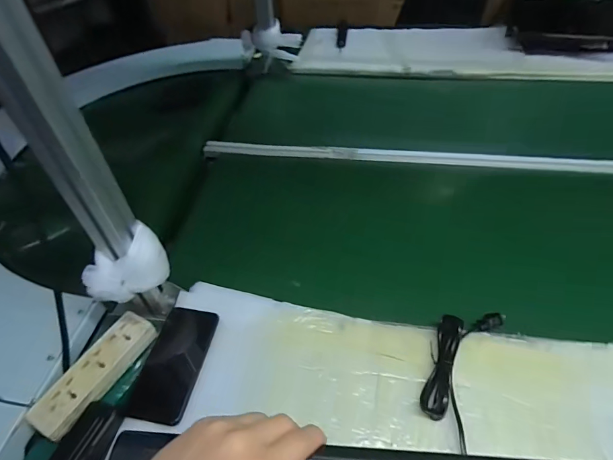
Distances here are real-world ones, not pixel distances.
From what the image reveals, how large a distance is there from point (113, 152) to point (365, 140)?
0.914 m

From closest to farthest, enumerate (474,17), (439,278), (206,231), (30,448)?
(30,448) < (206,231) < (439,278) < (474,17)

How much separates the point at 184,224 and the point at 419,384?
495mm

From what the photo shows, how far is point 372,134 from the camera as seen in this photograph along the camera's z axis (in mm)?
1381

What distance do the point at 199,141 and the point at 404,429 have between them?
0.807 meters

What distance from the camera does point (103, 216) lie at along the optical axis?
1.401 feet

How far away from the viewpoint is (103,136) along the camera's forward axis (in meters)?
0.796

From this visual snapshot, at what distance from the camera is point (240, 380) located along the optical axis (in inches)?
19.70

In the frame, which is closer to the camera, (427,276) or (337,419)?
(337,419)

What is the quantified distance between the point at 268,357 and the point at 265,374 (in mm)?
23

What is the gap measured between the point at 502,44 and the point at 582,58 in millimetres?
238

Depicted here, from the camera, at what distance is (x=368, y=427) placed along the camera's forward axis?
0.460 metres

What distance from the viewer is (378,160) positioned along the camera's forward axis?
2.817 feet

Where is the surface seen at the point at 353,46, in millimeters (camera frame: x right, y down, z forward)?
(161, -635, 1303)

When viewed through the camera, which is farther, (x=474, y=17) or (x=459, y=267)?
(x=474, y=17)

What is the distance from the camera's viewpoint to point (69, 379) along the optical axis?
494 millimetres

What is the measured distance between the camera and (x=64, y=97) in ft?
1.149

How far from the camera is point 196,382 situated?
19.64 inches

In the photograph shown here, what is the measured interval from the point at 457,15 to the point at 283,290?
59.60 inches

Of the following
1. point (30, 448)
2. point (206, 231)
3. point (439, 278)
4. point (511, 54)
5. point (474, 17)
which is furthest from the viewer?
point (474, 17)

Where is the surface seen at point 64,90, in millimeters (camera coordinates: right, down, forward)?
(-225, -130, 350)

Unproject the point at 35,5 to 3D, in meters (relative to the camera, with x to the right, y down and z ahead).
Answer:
(-1.565, -1.297, 2.181)

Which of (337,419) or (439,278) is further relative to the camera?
(439,278)
